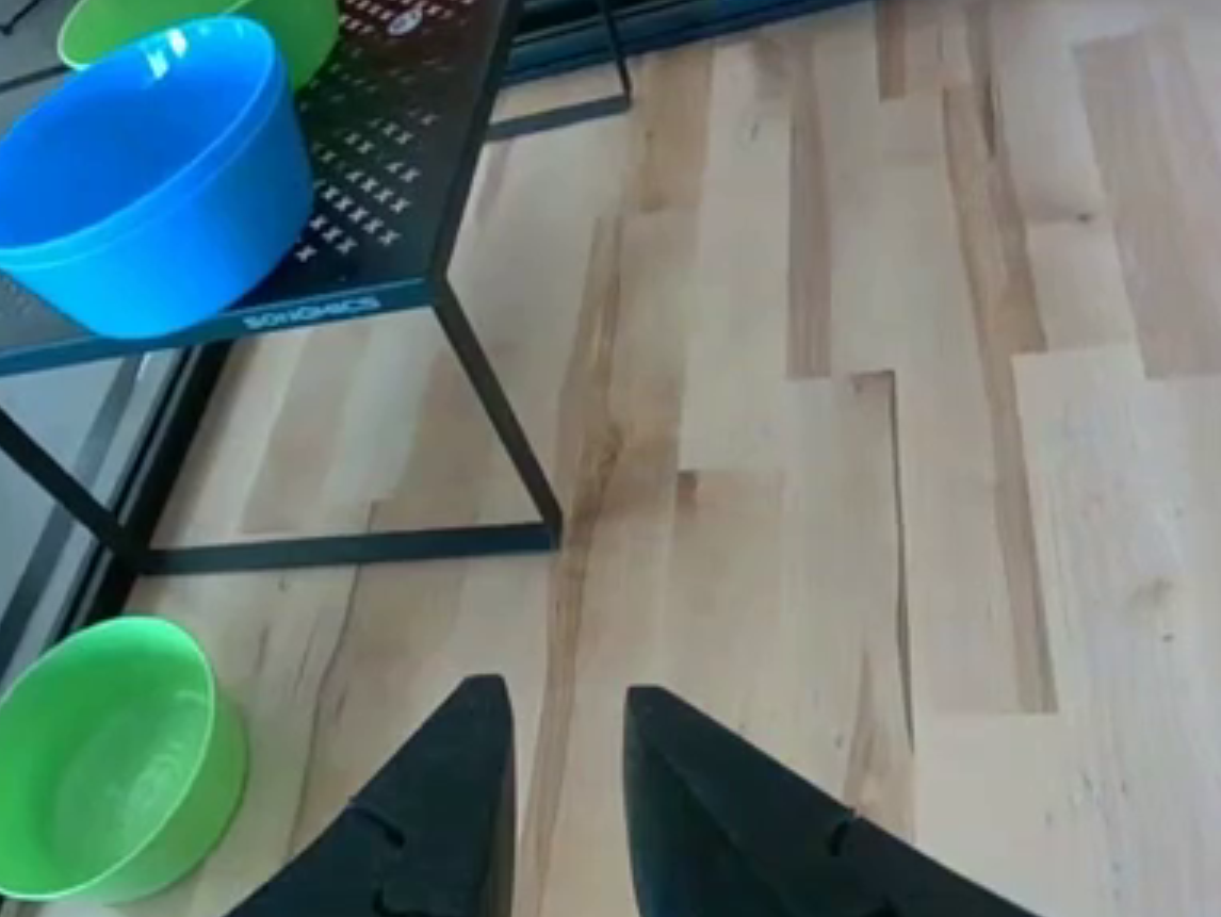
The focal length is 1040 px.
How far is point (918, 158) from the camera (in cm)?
48.9
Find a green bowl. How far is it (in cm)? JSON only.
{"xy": [107, 758], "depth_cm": 45.4}
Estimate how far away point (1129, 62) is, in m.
0.474
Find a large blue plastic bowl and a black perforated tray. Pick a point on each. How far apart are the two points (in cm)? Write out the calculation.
Large blue plastic bowl: at (135, 142), depth ≈ 38.4 cm
Black perforated tray: at (397, 100), depth ≈ 38.8 cm
Offset in the image plane ≈ 9.9 cm
Depth offset = 38.8 − 38.4 = 0.4 cm
Distance = √(offset in the image plane² + depth offset²) = √(9.9² + 0.4²) = 9.9 cm
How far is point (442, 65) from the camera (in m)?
0.390
